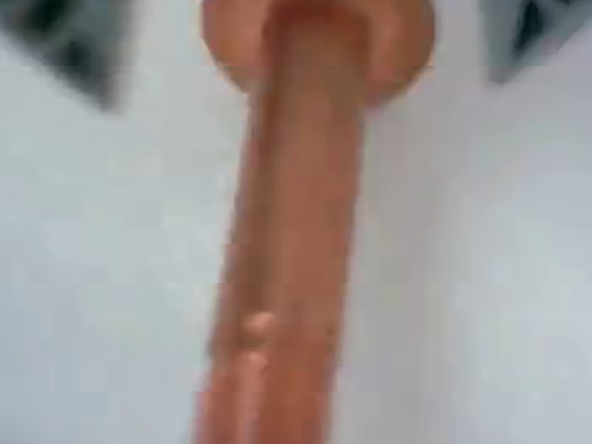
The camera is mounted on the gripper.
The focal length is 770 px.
Is point 518,136 in excess of 30 cm from the lens?
Answer:
No.
How far off is point 567,266 from point 73,258?
Answer:
9.7 cm.
Given 20 cm, is point 324,34 nearer the camera than that?
Answer:
Yes.
Verify: point 567,266 has smaller depth from the camera than point 155,24.
Answer:
No.
